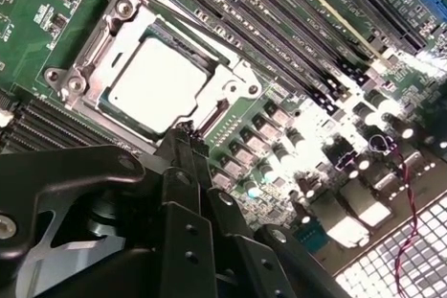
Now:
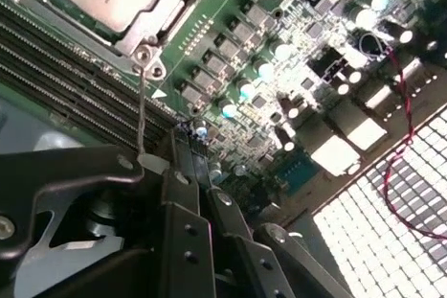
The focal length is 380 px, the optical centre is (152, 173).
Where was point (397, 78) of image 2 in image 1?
[400, 166]
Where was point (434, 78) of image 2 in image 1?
[432, 165]
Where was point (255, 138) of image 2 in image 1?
[274, 211]
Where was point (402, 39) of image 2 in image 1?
[404, 135]
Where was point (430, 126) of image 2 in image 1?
[430, 211]
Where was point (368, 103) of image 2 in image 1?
[375, 186]
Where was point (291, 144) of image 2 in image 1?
[307, 218]
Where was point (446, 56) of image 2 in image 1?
[441, 145]
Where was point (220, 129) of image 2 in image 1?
[244, 204]
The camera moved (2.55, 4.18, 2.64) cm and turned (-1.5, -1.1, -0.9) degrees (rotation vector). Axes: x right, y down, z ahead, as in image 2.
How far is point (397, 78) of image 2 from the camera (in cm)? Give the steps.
Same point in image 1: (400, 166)
Lens distortion: small
With the camera's turn undone = (400, 166) rotated by (1.5, 1.1, 0.9) degrees = (411, 160)
Disparity in y = 160 - 78 = 82 px
Pixels from centre = 160 - 173 = -13 px
Depth = (focal length · move down - pixels from centre · move ahead) / disparity = (380 · 4.18 - (-13) · 2.64) / 82 = (1588.4 - (-34.32)) / 82 = 1622.72 / 82 = 19.8 cm
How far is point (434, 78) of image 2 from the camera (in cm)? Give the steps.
Same point in image 1: (432, 165)
Lens distortion: small
With the camera's turn undone = (432, 165) rotated by (1.5, 1.1, 0.9) degrees = (444, 159)
Disparity in y = 159 - 78 = 81 px
Pixels from centre = 159 - 173 = -14 px
Depth = (focal length · move down - pixels from centre · move ahead) / disparity = (380 · 4.18 - (-14) · 2.64) / 81 = (1588.4 - (-36.96)) / 81 = 1625.36 / 81 = 20.1 cm
